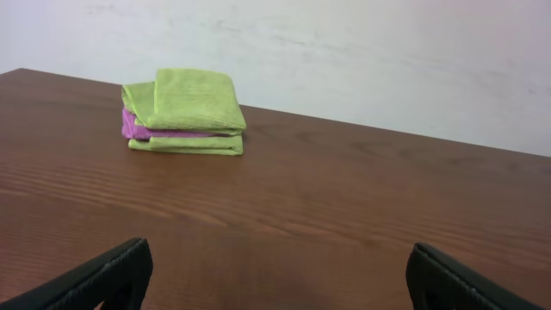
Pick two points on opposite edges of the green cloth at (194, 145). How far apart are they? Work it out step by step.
Physical size ≈ 16.3 cm
Opposite edges: (128, 145), (242, 145)
Apparent size = 242 - 128 = 114 px
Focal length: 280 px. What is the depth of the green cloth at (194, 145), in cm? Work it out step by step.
Distance from the camera = focal length × physical size / apparent size = 280 × 16.3 / 114 = 40.0 cm
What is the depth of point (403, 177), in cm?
46.8
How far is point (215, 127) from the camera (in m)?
0.419
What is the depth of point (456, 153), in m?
0.582
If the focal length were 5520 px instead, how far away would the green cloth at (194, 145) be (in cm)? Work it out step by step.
Distance from the camera = focal length × physical size / apparent size = 5520 × 16.3 / 114 = 789.3 cm
